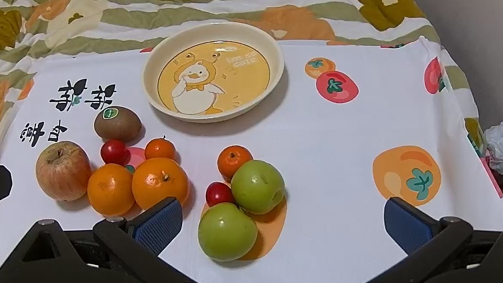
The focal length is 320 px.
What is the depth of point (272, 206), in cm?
30.4
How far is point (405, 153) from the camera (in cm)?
37.1
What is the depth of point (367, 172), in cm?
35.5
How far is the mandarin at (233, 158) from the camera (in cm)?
34.7
